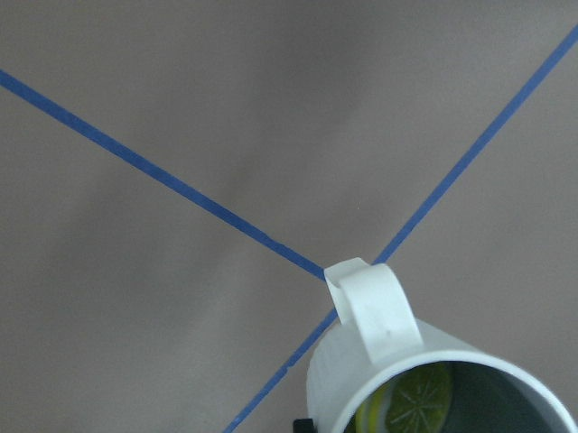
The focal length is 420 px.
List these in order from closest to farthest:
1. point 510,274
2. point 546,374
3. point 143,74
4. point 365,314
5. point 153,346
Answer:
point 365,314 → point 143,74 → point 153,346 → point 510,274 → point 546,374

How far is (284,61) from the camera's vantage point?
12.03 inches

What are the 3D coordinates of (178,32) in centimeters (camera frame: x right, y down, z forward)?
(-7.6, -12.8, 28.9)

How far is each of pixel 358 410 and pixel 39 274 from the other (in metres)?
0.297

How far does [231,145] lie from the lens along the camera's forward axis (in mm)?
323

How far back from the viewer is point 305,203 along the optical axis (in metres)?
0.350

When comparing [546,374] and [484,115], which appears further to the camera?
[546,374]

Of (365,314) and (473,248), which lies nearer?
(365,314)

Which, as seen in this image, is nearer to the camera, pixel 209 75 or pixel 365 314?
pixel 365 314

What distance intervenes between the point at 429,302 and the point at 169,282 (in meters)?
0.244

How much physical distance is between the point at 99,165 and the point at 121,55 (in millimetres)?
82

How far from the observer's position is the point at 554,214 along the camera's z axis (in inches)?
15.26

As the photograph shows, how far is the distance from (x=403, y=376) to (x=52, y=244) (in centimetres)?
29.1

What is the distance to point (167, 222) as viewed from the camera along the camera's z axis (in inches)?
13.37

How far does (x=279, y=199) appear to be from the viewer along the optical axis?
0.345 metres

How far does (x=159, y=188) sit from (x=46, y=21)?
0.133 m

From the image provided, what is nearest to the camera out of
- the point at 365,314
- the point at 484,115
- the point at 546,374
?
the point at 365,314

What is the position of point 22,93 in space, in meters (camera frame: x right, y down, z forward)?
(-0.185, -0.087, 0.290)

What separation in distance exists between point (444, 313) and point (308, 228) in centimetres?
17.0

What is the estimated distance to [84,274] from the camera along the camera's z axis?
1.136 feet

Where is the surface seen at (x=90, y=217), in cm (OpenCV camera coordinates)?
(-15.6, -0.1, 32.9)

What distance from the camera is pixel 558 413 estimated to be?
0.150 meters

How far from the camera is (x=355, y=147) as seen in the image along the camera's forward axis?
1.106 feet
